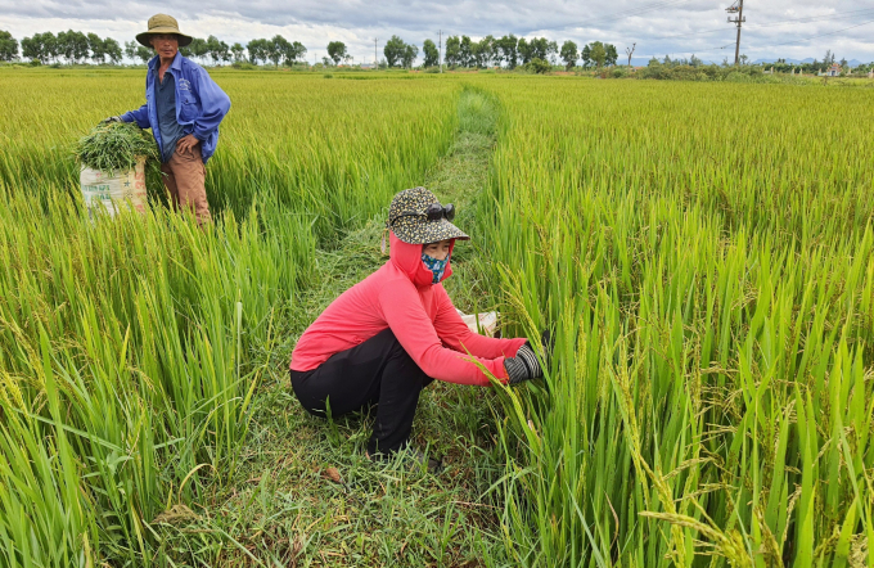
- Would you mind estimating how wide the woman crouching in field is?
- Maybe 0.77 meters.
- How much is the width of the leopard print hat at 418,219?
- Approximately 0.19 meters.
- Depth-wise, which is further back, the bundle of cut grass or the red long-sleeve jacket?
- The bundle of cut grass lies farther out.
